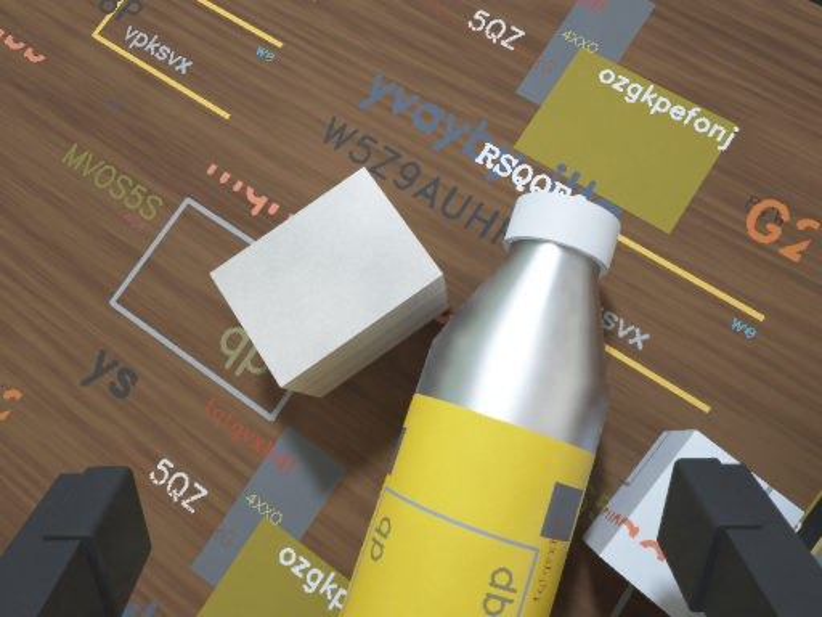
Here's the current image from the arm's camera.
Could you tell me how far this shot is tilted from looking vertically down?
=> 13 degrees.
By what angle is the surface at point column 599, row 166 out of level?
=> 0 degrees.
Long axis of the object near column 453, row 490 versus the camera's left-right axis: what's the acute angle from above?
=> 71 degrees.
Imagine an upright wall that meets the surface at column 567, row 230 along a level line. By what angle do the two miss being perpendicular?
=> 3 degrees.
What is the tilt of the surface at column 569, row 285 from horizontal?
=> 29 degrees.
